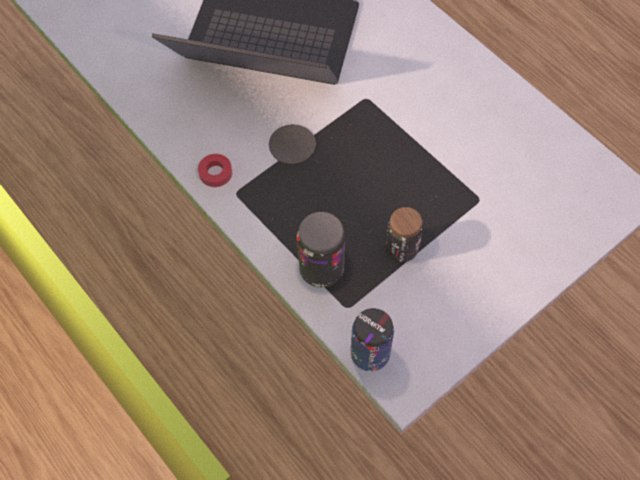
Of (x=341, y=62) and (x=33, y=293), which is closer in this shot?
(x=341, y=62)

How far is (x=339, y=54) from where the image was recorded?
183.5 cm

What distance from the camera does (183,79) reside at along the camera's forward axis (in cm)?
182.3

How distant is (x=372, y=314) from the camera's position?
1436 millimetres

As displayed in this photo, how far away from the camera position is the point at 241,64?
5.856 feet

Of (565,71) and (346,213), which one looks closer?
(346,213)

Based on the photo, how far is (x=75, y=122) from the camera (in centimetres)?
262.0

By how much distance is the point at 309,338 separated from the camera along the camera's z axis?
2.29 m

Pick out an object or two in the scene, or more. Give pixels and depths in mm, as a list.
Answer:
- laptop (272, 34): 1860 mm

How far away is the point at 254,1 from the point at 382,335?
85.9 centimetres

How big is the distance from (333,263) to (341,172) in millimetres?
260

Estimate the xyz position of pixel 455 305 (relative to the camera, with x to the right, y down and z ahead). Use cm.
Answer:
(24.2, 11.7, 158.1)

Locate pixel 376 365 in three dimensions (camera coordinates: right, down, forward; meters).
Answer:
(0.095, 0.212, 1.494)

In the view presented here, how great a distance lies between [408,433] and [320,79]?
3.010 ft

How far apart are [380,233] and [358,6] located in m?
0.55

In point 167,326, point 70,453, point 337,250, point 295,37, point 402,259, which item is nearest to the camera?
point 337,250

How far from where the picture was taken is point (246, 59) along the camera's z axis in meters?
1.69

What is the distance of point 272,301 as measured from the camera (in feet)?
7.69
